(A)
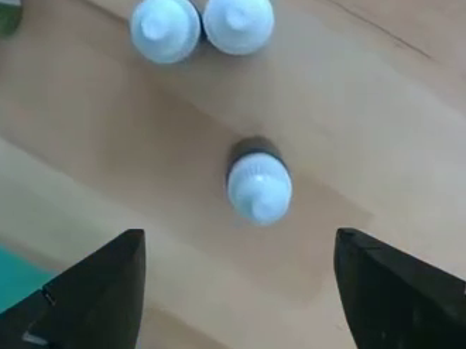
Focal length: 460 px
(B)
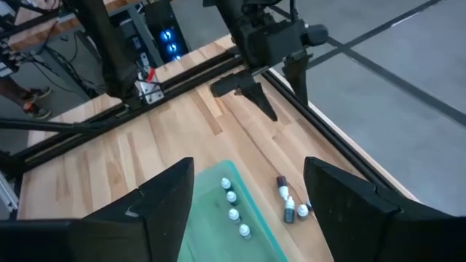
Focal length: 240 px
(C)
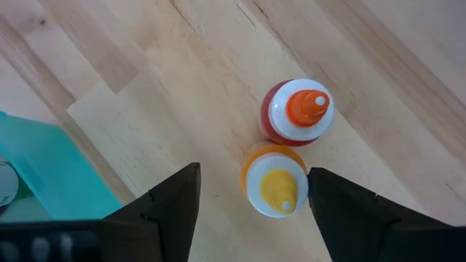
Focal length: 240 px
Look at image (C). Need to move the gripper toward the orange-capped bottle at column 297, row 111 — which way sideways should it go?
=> right
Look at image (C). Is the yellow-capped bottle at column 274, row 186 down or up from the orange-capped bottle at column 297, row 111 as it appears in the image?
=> down
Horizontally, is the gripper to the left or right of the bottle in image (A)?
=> right
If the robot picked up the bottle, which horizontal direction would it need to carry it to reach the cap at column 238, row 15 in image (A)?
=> right
